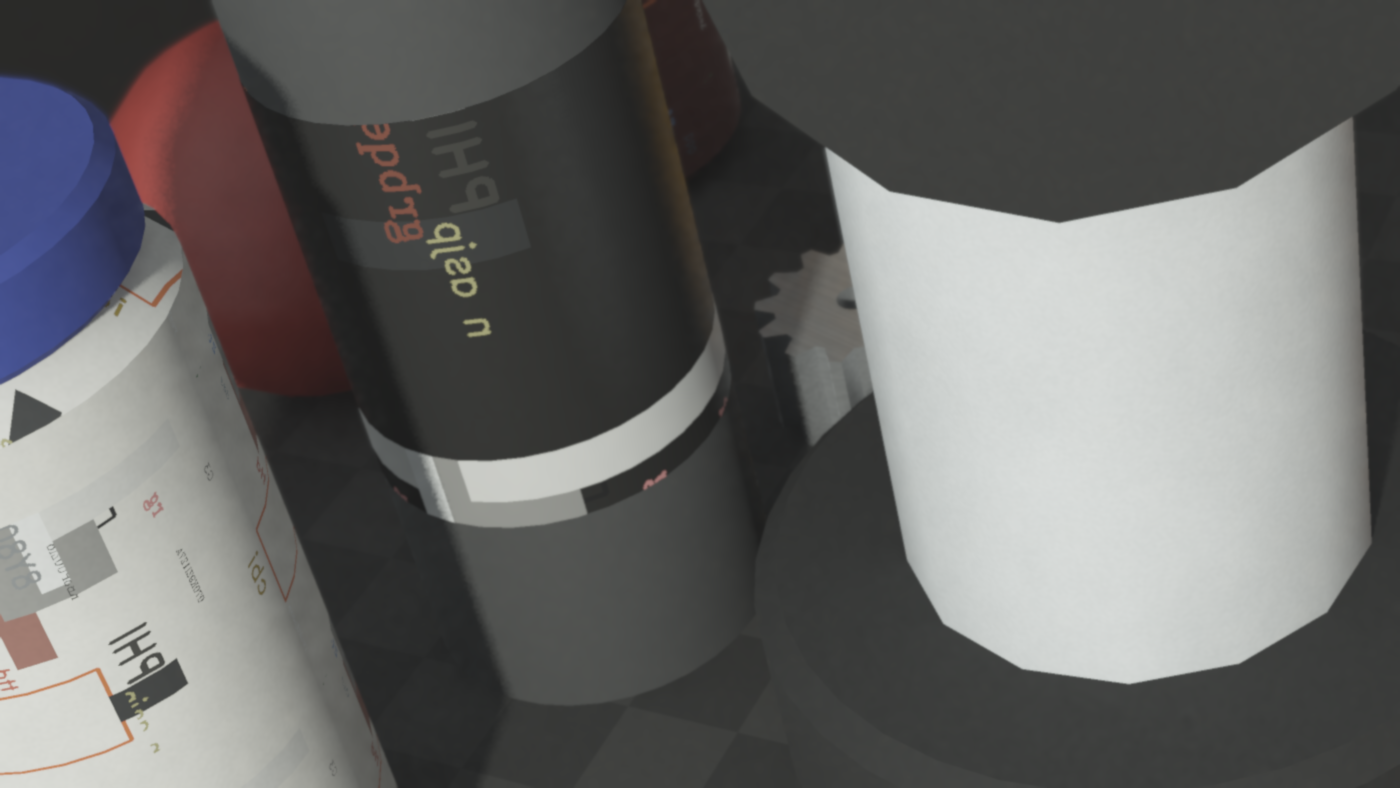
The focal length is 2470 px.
What's the depth of the spot at pixel (x=1018, y=70) in this frame?
Answer: The camera sees the spot at pixel (x=1018, y=70) at a depth of 0.264 m.
Tell me the distance from the viewpoint to the spot at pixel (x=913, y=557).
Answer: As far as I can tell, the spot at pixel (x=913, y=557) is 0.364 m from the camera.
What depth does the camera see the spot at pixel (x=913, y=261) at?
Answer: The z-distance from the camera to the spot at pixel (x=913, y=261) is 0.311 m.
How far does the spot at pixel (x=1232, y=267) sit from the spot at pixel (x=1018, y=70)?
Answer: The 3D distance between the spot at pixel (x=1018, y=70) and the spot at pixel (x=1232, y=267) comes to 0.052 m.
